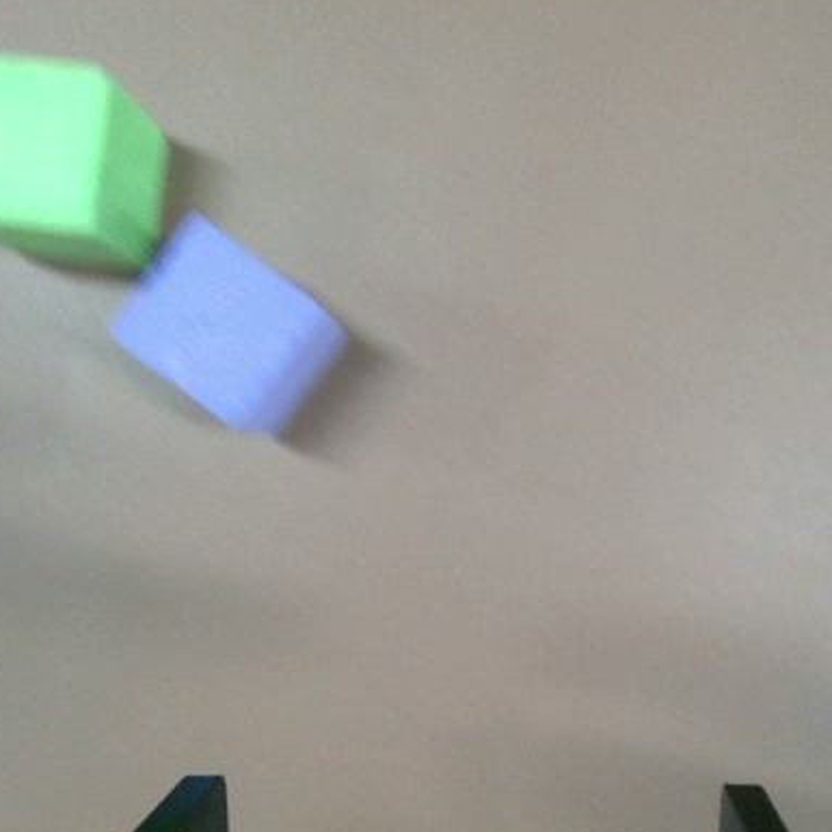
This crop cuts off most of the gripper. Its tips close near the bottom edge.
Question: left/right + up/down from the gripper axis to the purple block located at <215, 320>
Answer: 0.109 meters to the left, 0.120 meters up

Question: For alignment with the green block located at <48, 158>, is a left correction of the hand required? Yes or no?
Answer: Yes

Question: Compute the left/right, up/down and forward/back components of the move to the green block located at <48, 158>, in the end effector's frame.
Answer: 0.170 meters to the left, 0.180 meters up, 0.165 meters forward

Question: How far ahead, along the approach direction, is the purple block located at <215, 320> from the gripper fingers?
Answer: 0.165 meters

